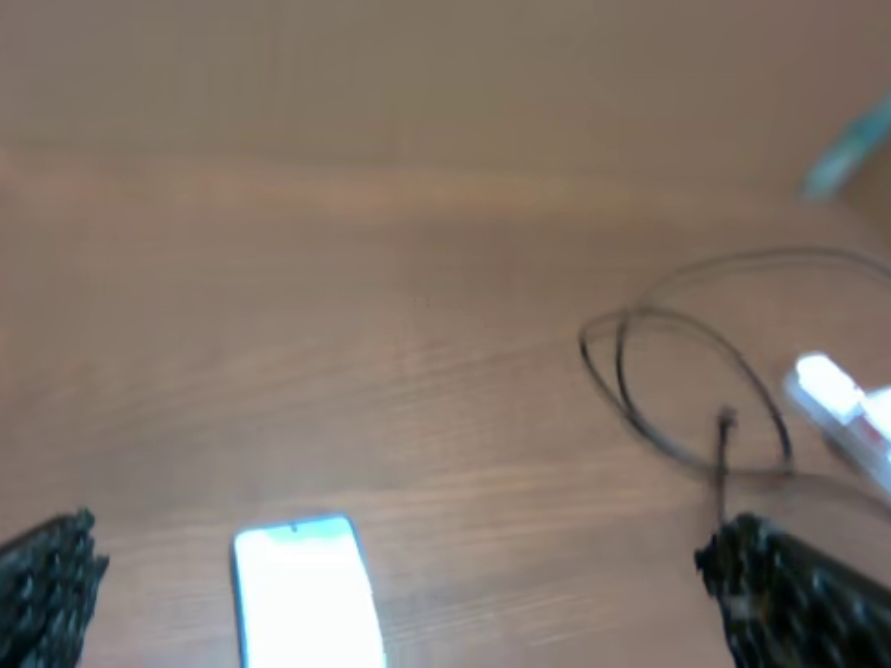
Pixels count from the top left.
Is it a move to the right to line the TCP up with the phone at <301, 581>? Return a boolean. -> False
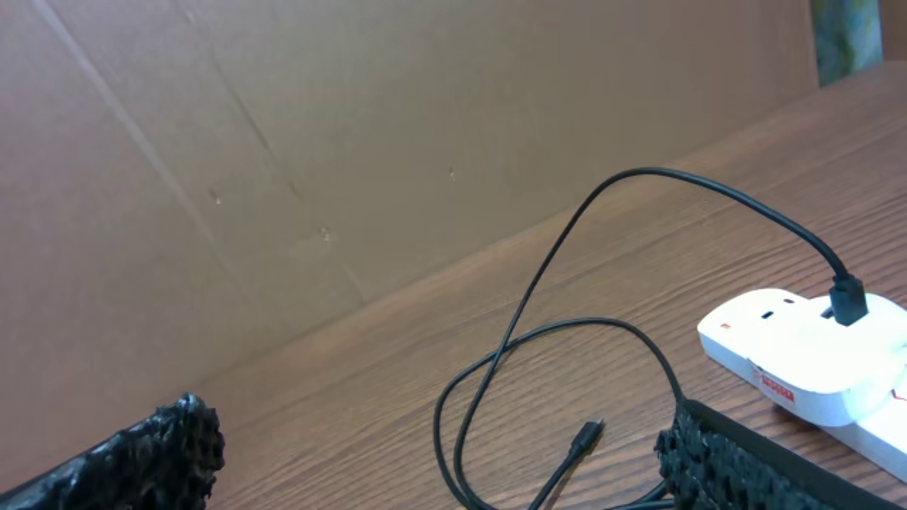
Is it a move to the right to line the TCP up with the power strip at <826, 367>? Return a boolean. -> True
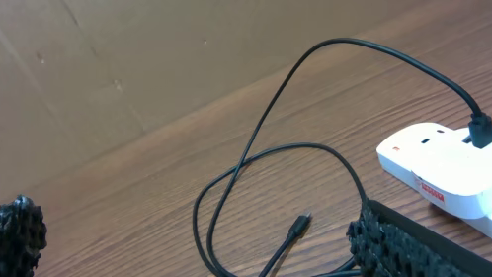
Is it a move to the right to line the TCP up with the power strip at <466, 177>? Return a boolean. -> True
